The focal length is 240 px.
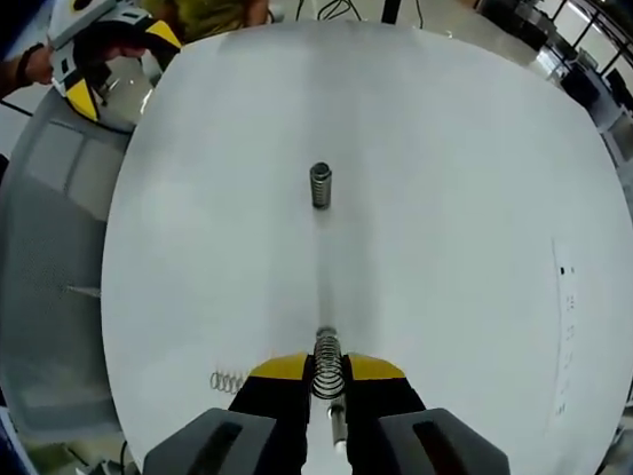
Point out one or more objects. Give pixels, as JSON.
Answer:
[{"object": "coiled wire spring", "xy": [326, 366]}]

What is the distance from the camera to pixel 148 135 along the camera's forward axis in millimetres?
253

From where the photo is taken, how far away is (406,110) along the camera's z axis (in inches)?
9.90

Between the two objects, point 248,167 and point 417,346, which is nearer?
point 417,346

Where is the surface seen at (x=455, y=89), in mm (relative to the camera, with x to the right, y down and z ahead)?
(203, -224, 269)

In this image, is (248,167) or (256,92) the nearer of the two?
(248,167)

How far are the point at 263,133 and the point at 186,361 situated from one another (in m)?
0.243

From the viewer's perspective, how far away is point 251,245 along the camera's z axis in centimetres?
20.9

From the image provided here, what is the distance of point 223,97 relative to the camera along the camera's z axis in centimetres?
26.2

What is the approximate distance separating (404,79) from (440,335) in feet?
1.053

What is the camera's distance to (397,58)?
0.936ft

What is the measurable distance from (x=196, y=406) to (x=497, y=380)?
1.006ft

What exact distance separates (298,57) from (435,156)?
0.239 metres

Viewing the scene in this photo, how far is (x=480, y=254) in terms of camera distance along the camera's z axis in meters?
0.204

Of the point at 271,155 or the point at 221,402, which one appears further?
the point at 271,155

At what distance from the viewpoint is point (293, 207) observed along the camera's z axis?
0.218 meters

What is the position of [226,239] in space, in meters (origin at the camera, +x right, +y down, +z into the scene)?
(-0.082, 0.001, 0.211)

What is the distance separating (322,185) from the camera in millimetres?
174
